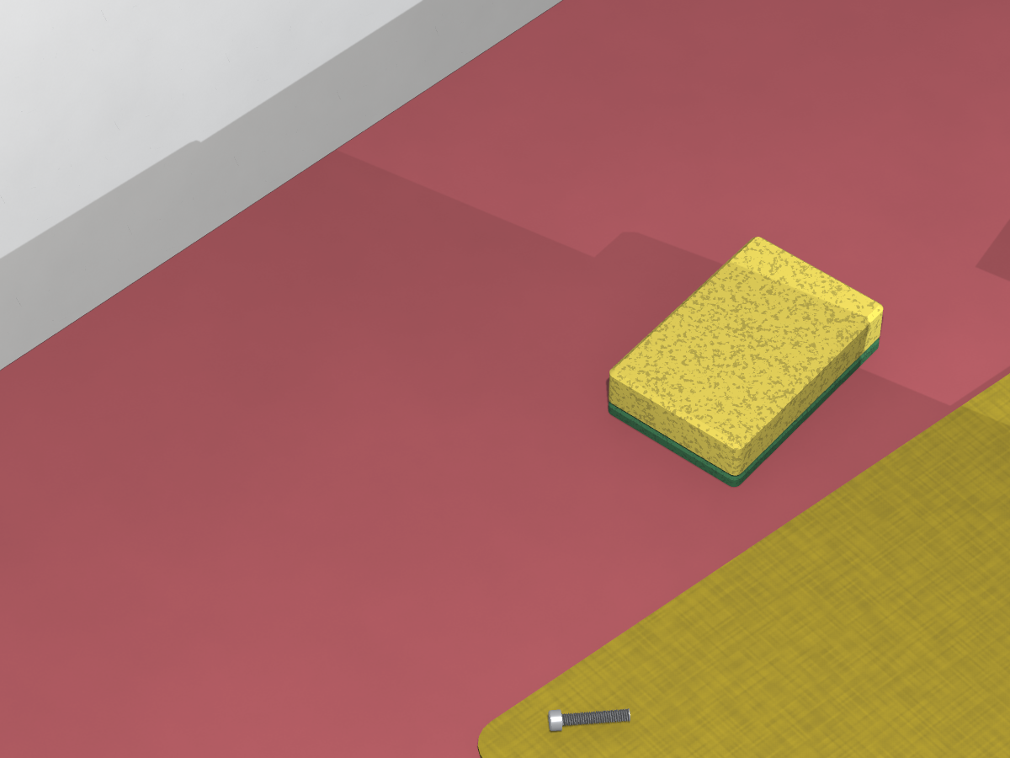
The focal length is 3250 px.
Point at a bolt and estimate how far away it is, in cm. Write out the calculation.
Location: (585, 717)
Edges: (549, 720), (629, 714)
Apparent span = √((629 - 549)² + (720 - 714)²) = 80 px
True span ≈ 3.0 cm
Distance from the camera = focal length · true span / apparent span = 3250 · 3.0 / 80 = 121.9 cm
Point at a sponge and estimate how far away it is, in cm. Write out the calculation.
Location: (745, 360)
Edges: (686, 299), (805, 419)
Apparent span = √((805 - 686)² + (419 - 299)²) = 169 px
True span ≈ 6.9 cm
Distance from the camera = focal length · true span / apparent span = 3250 · 6.9 / 169 = 132.7 cm
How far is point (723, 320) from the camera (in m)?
1.315
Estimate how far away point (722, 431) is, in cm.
127.5
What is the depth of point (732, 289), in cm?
132.7
